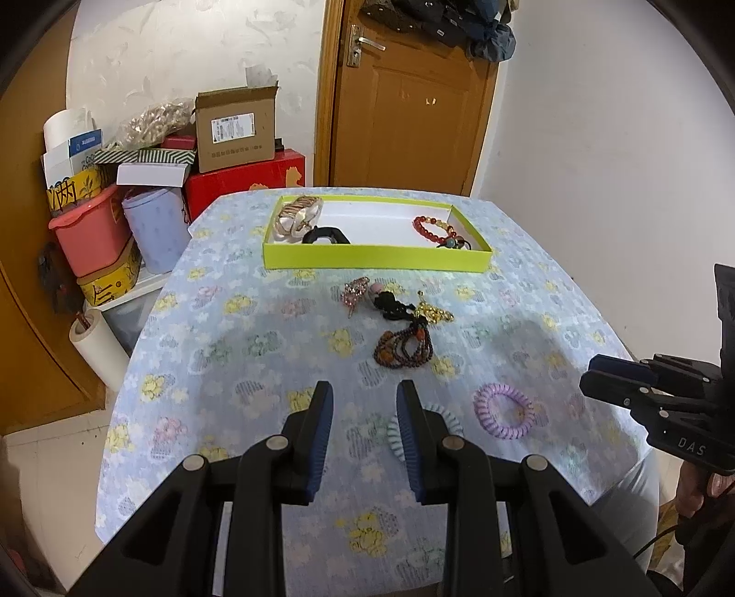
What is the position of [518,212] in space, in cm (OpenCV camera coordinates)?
(82.2, -54.7, 126.6)

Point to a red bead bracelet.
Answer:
(434,227)

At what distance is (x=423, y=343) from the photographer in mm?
237

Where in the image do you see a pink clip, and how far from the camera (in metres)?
(355, 292), 0.283 metres

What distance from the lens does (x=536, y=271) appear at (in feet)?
1.22

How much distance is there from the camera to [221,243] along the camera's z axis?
343mm

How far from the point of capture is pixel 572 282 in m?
0.37

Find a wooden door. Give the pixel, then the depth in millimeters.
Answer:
(404, 92), 865 millimeters

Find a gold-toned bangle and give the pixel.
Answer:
[298, 213]

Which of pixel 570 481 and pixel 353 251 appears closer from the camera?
pixel 570 481

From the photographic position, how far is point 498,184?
1.32 m

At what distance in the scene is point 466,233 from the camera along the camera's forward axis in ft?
1.26

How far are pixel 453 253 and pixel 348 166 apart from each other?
88.8 cm

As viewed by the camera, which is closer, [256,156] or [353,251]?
[353,251]

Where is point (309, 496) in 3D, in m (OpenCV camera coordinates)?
(-0.015, 0.050, 0.066)

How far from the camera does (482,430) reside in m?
0.19

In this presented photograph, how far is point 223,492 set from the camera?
6.3cm

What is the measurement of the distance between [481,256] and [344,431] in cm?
26.3

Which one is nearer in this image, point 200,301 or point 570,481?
point 570,481

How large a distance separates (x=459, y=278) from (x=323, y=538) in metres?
0.30

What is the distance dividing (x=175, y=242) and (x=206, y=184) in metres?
0.19
